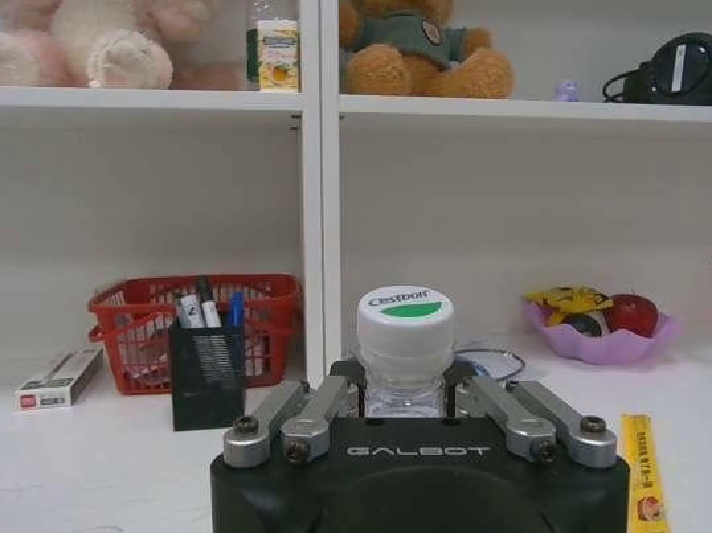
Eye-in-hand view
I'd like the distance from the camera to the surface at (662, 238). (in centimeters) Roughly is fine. Somewhere near 88 centimeters.
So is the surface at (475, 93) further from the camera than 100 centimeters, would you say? no
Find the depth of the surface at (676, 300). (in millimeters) Looks like 901 millimeters.
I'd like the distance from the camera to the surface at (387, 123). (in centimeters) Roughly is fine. Looks like 65 centimeters.
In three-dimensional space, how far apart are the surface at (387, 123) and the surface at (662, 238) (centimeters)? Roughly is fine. About 56 centimeters, straight-line.
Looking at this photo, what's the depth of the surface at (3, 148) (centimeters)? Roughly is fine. Looks like 71 centimeters.
